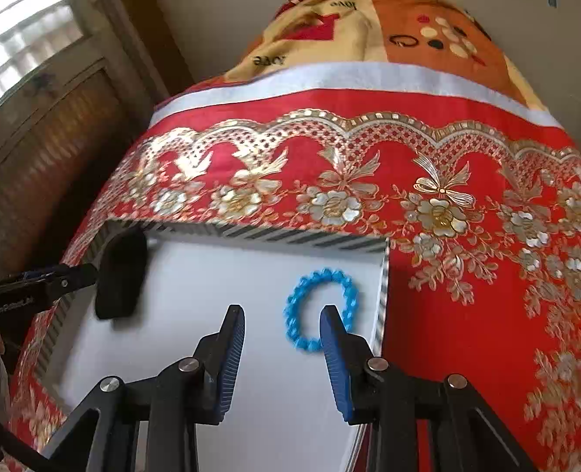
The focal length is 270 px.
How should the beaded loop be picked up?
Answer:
Pinch one side of it gently and lift slowly so that its string doesn't snap.
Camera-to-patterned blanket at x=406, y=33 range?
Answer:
roughly 0.327 meters
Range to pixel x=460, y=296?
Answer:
roughly 0.182 meters
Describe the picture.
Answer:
Black gripper fingers reach over an open white box holding a blue beaded loop and a black object, on a red cloth with gold floral patterns.
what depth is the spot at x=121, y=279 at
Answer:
roughly 0.235 meters
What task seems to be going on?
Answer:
Picking up or placing a bracelet
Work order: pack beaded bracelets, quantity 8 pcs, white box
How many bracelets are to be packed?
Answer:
8 pcs
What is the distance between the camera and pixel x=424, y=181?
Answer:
roughly 0.257 meters
